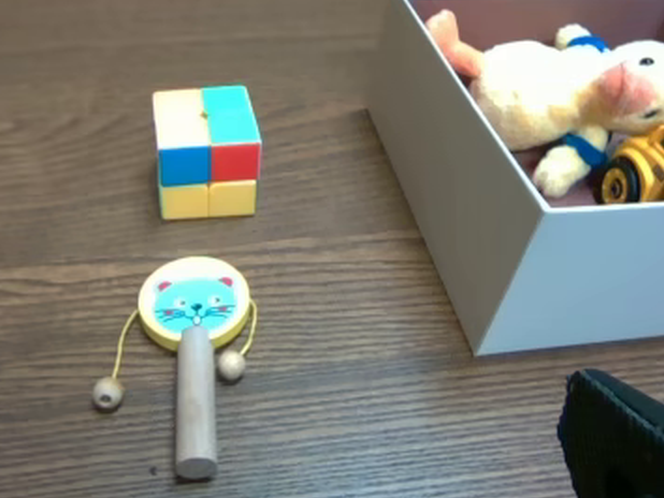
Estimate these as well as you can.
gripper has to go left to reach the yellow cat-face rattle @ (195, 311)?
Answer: Yes.
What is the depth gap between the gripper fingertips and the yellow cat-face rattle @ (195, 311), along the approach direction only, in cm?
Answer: Around 14.2 centimeters.
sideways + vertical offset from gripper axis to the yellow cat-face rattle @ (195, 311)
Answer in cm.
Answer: Left by 3.1 centimeters; down by 9.9 centimeters.
